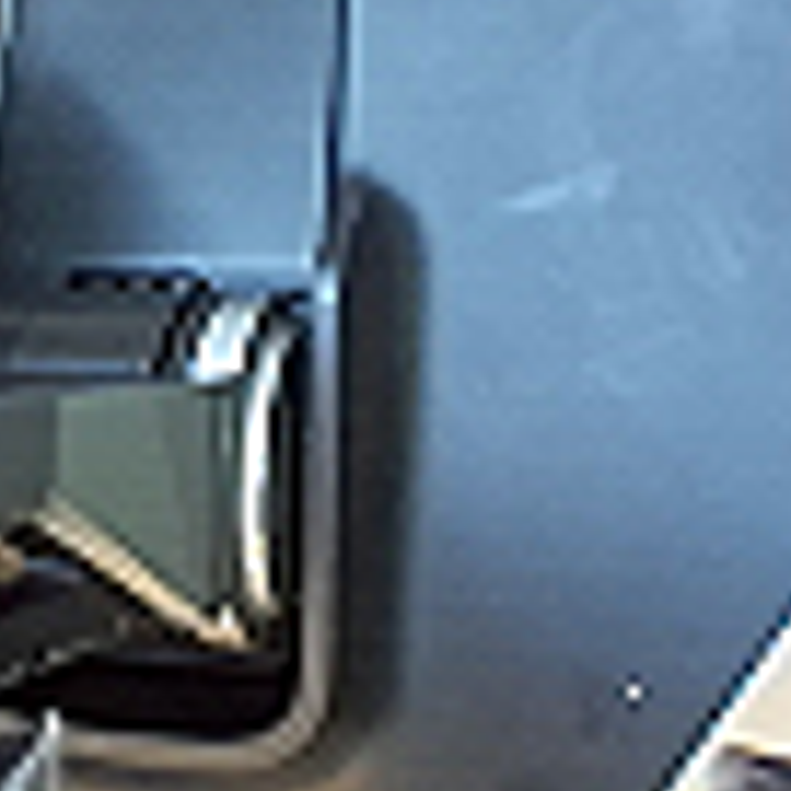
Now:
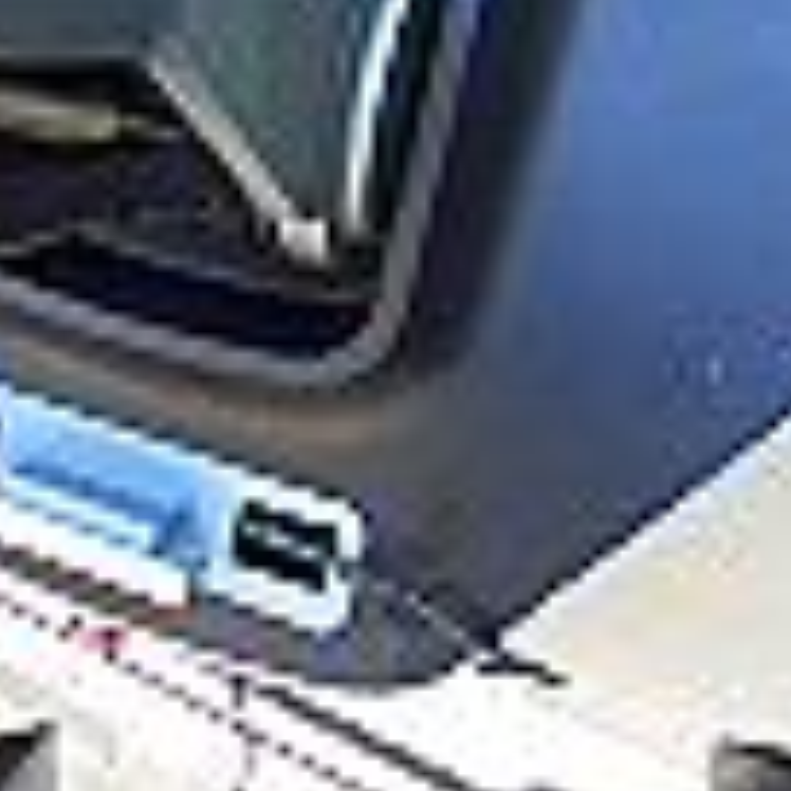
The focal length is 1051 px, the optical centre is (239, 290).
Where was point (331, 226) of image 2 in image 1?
[240, 615]
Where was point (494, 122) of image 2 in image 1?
[375, 482]
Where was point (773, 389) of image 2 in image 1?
[693, 699]
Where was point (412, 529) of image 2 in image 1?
out of view
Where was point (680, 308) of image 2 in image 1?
[583, 632]
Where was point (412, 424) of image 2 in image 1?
out of view
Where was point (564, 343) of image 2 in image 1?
[484, 685]
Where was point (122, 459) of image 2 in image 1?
out of view
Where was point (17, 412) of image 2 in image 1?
out of view
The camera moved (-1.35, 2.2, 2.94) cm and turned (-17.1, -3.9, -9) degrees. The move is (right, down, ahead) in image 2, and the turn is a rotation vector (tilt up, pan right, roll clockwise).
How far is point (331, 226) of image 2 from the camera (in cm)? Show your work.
Match in image 1: (240, 615)
Lens distortion: small
With the camera's turn undone = (240, 615) rotated by (17.1, 3.9, 9) degrees = (286, 295)
Shift in y = 295 − 226 = 69 px
Pixels from centre = 295 − 290 = 5 px
Depth = (focal length × move down − pixels from centre × move ahead) / shift = (1051 × 2.2 − 5 × 2.94) / 69 = (2312.2 − 14.7) / 69 = 2297.5 / 69 = 33.3 cm
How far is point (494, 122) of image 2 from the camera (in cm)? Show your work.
Match in image 1: (375, 482)
Lens distortion: small
With the camera's turn undone = (375, 482) rotated by (17.1, 3.9, 9) degrees = (439, 192)
Shift in y = 192 − 122 = 70 px
Pixels from centre = 192 − 290 = -98 px
Depth = (focal length × move down − pixels from centre × move ahead) / shift = (1051 × 2.2 − (-98) × 2.94) / 70 = (2312.2 − (-288.12)) / 70 = 2600.32 / 70 = 37.1 cm
